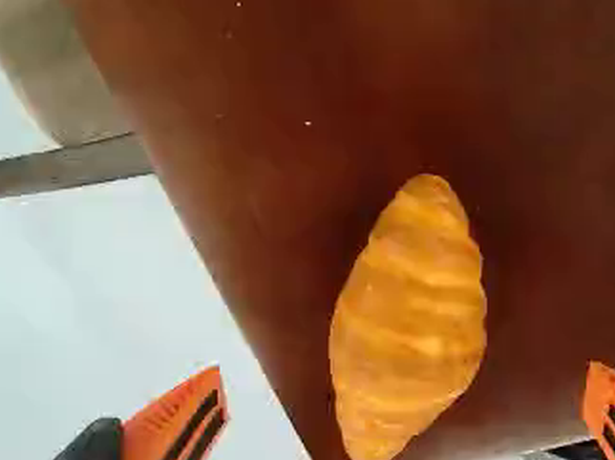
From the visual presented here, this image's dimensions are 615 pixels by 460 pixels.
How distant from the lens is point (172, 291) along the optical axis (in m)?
1.15

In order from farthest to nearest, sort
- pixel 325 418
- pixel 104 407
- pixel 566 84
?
1. pixel 104 407
2. pixel 325 418
3. pixel 566 84

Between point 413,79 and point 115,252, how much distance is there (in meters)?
1.08

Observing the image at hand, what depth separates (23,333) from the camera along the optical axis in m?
1.30

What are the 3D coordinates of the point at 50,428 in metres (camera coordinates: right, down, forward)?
(-0.704, 0.560, 1.388)

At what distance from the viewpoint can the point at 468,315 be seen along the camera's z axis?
0.18m

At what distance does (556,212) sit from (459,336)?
2.84 inches

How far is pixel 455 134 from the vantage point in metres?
0.19

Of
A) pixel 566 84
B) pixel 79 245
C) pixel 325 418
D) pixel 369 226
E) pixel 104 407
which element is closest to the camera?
pixel 566 84

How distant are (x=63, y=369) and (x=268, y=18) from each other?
1339mm

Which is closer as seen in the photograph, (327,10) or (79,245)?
(327,10)

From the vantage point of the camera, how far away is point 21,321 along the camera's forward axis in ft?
4.22

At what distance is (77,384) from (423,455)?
1.29 m

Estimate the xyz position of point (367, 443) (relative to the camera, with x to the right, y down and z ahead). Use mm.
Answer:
(28, 103, 209)

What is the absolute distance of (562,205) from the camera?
0.613ft

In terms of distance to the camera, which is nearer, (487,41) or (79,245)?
(487,41)

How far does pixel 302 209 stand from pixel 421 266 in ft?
0.22

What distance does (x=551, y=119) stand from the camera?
0.591 ft

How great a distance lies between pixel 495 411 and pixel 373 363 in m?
0.09

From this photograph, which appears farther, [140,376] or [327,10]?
[140,376]

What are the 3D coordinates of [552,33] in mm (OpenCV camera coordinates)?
(96, -78, 173)

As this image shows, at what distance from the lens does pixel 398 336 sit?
0.18 metres

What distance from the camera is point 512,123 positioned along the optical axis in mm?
185
